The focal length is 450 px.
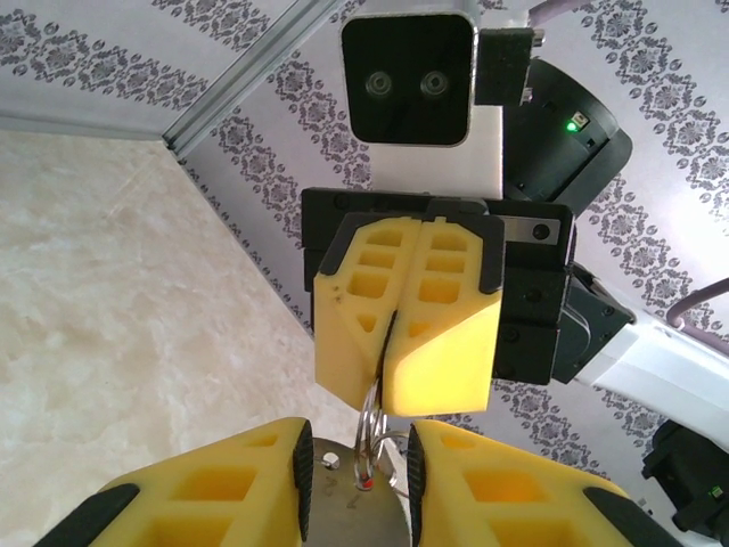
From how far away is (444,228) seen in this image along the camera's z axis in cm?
14.1

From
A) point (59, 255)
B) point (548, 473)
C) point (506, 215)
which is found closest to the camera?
point (548, 473)

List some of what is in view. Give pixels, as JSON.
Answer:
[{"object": "small wire ring", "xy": [371, 424]}]

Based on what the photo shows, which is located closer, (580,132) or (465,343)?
(465,343)

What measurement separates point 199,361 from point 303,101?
1.469 feet

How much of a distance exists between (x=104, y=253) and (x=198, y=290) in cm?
12.0

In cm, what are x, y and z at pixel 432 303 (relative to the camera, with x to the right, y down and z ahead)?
(1.9, 0.7, 11.3)

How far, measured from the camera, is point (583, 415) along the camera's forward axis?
0.739 m

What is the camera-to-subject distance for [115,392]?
369 millimetres

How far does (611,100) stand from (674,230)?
21.0cm

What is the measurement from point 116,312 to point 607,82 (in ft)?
2.240

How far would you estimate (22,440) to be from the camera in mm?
293

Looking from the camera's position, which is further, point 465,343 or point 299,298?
point 299,298

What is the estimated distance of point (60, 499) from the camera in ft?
0.954

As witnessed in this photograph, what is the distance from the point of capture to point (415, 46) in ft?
0.454

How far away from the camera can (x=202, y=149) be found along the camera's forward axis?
0.765m

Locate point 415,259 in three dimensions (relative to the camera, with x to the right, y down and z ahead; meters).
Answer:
(0.017, -0.005, 0.129)

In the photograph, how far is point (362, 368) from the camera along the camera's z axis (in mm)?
106
